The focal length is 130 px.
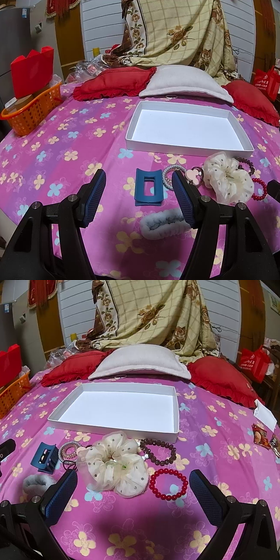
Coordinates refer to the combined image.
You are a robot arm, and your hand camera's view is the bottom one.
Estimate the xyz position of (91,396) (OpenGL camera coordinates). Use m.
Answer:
(-0.166, 0.082, -0.433)

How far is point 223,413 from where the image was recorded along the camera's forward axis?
362 millimetres

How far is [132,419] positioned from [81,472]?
186 millimetres

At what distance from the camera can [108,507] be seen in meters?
0.175

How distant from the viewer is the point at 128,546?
0.126 metres

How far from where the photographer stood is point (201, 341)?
88.2 centimetres

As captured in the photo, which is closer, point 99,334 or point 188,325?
point 188,325

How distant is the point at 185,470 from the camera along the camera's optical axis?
22.8 centimetres

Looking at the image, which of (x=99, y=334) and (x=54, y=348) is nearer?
(x=99, y=334)

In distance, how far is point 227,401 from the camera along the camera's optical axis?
1.383ft

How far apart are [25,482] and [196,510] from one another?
309 mm

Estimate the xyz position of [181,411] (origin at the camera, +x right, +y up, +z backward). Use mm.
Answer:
(118, 25, -363)

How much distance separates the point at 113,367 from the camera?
52.5 cm

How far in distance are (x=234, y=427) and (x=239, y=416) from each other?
7.7 centimetres

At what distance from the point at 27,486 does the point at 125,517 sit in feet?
0.602

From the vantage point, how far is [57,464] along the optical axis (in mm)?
234

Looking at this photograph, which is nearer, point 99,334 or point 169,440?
point 169,440
